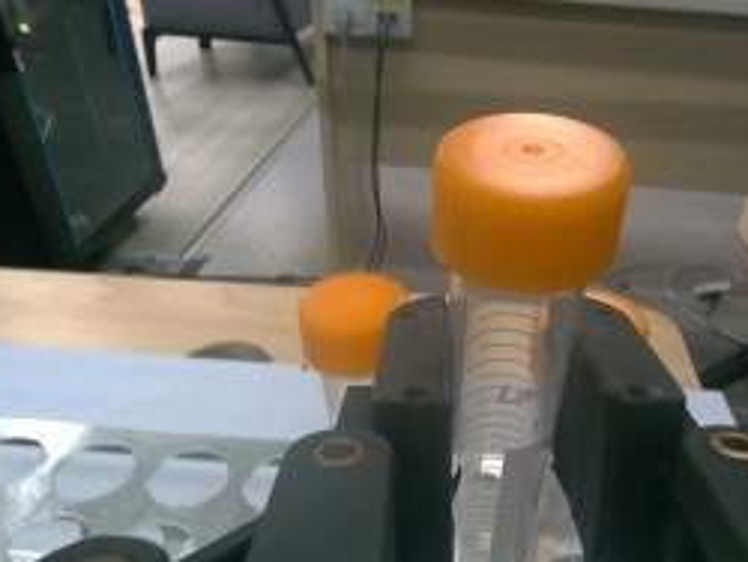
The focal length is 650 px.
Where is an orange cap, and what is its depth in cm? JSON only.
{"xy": [531, 171], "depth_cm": 5.8}
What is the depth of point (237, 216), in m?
1.965
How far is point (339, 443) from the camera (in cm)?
7.4
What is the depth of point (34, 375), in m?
0.297
